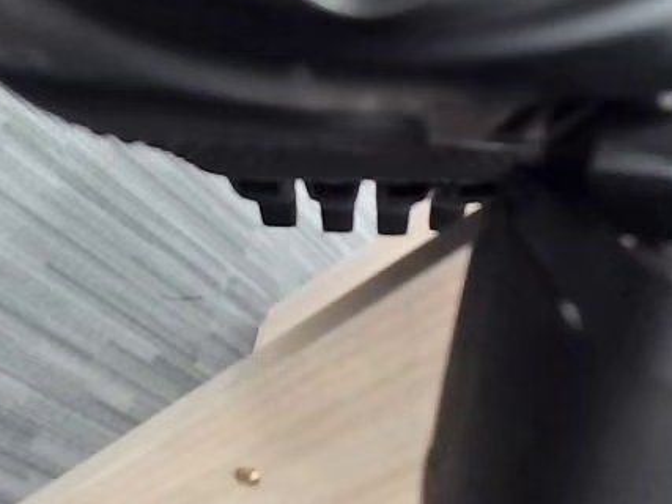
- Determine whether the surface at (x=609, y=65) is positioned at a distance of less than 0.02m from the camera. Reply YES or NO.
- NO
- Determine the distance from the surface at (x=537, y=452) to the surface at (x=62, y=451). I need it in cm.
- About 86.8cm, straight-line.
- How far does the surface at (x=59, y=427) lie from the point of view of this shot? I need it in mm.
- It's 759mm away.
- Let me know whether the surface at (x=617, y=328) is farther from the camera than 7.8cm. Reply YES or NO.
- NO
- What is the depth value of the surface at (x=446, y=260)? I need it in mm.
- The camera is 94mm from the surface at (x=446, y=260).
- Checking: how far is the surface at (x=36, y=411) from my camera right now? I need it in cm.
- The depth is 74.9cm.
